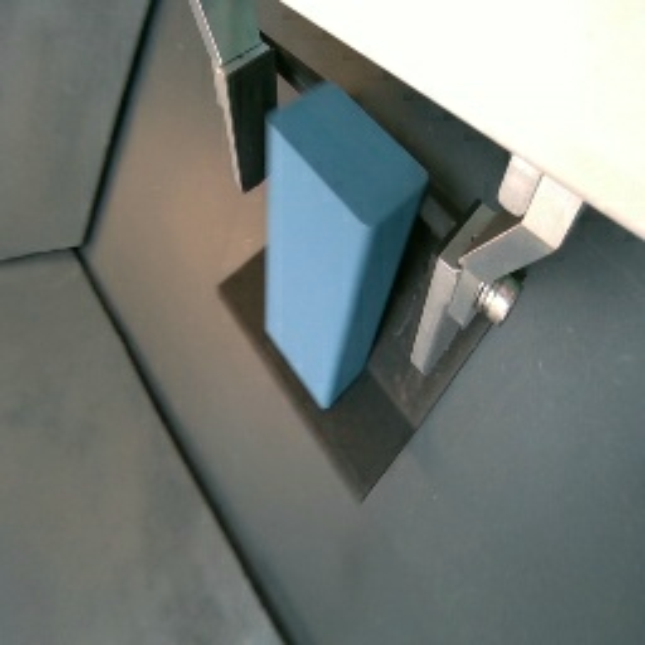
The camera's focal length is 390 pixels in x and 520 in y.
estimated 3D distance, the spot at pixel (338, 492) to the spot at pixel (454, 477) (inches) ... 2.8
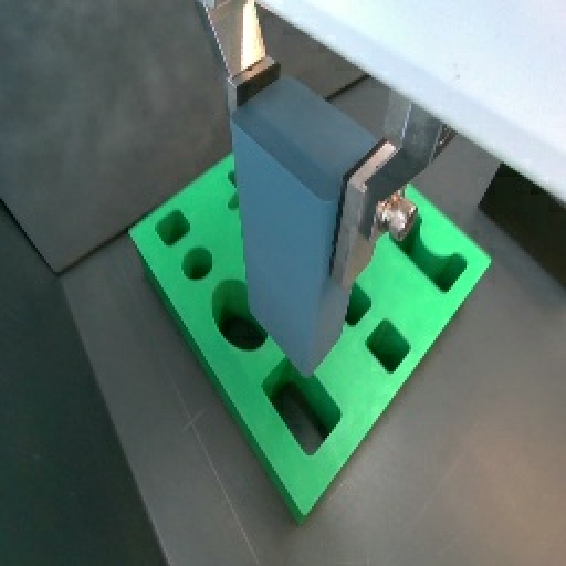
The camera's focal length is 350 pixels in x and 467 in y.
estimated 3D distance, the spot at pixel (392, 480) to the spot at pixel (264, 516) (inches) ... 4.1
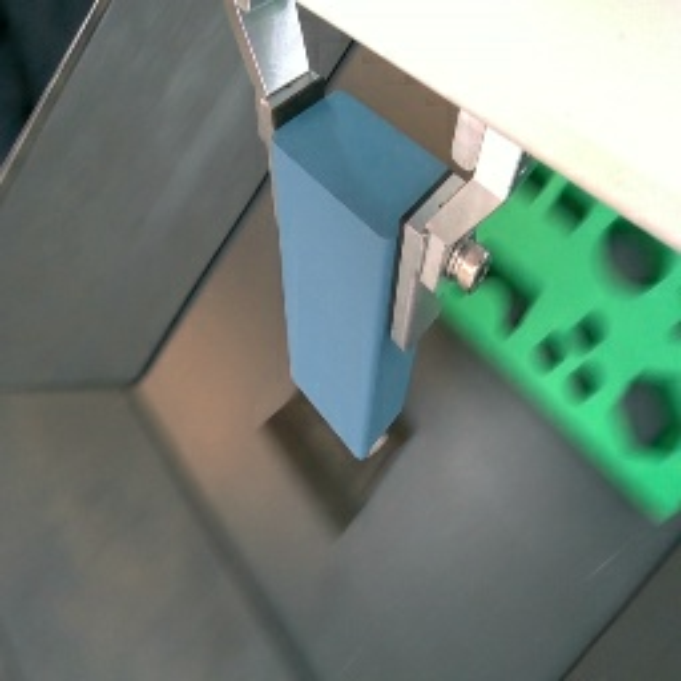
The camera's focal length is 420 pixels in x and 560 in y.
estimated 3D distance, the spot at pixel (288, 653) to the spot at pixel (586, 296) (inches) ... 15.8
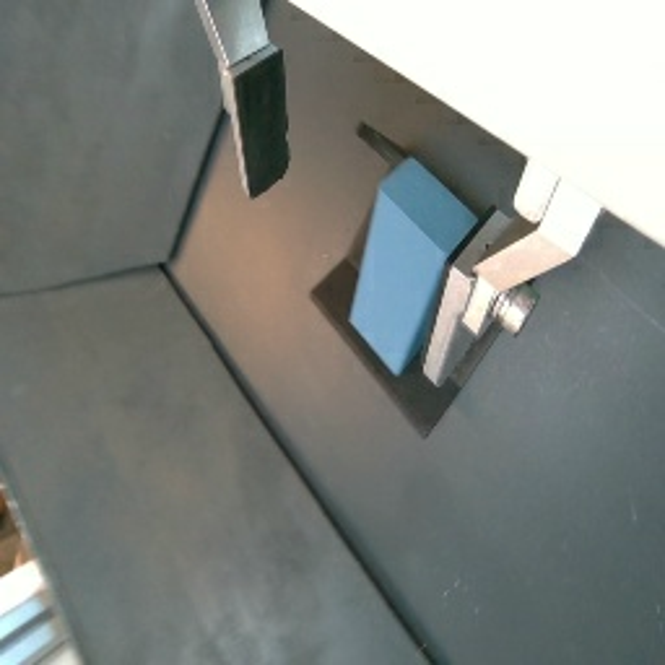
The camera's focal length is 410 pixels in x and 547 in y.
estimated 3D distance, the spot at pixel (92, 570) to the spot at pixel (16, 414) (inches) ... 5.7
